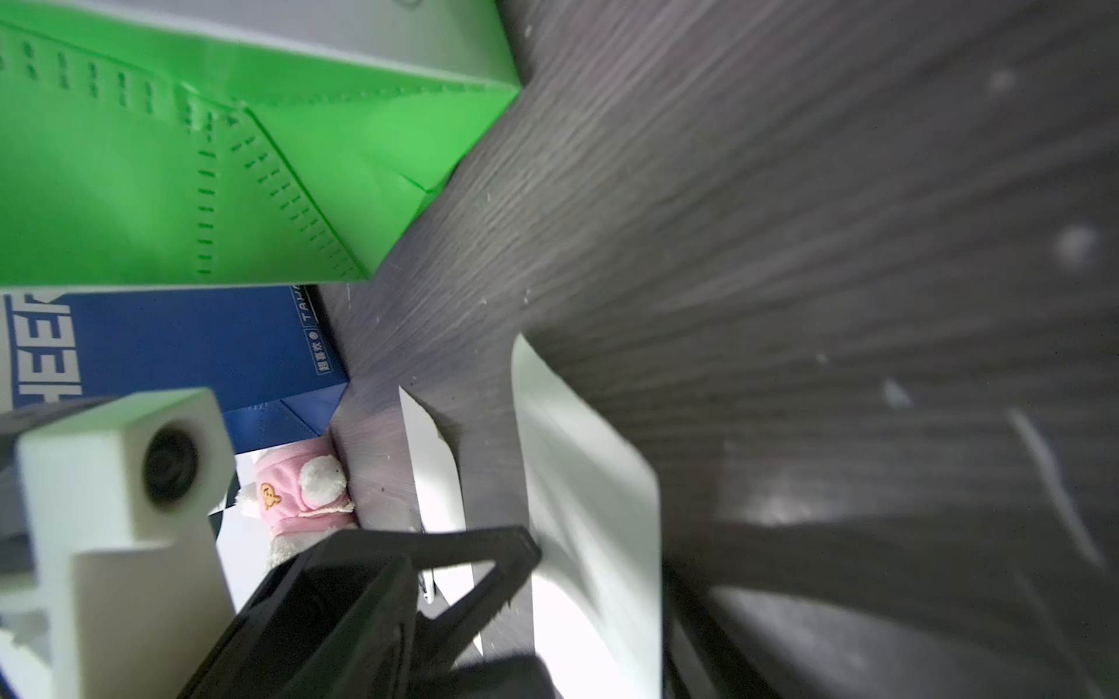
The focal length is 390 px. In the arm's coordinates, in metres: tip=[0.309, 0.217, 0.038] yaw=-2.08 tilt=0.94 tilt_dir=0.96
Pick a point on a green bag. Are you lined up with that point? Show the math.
Green bag: at (246, 154)
Spot straight below the gripper: (606, 532)
Gap right in the picture ≈ -0.083 m
Gap up in the picture ≈ 0.089 m
Picture right, in the arm's axes = (cos(yaw), sin(yaw)) = (cos(-2.08), sin(-2.08)) = (-0.487, -0.873)
Picture up, in the arm's axes = (-sin(yaw), cos(yaw)) = (0.873, -0.487)
Move = gap right × picture right + gap up × picture up = -0.083 × (-0.487, -0.873) + 0.089 × (0.873, -0.487) = (0.118, 0.029) m
Goal = tip + move = (0.309, 0.217) + (0.118, 0.029) = (0.427, 0.246) m
Length of the move = √(0.118² + 0.029²) = 0.122 m
Lined up (within 0.02 m)? 0.122 ≥ 0.02, so no
